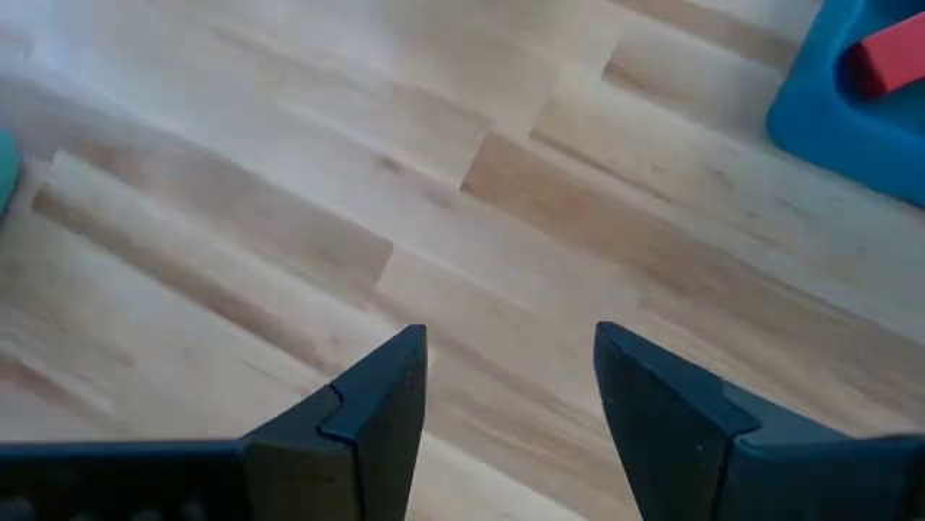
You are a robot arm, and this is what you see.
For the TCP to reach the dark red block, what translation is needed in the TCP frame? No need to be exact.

Right by 20 cm; up by 7 cm; forward by 16 cm

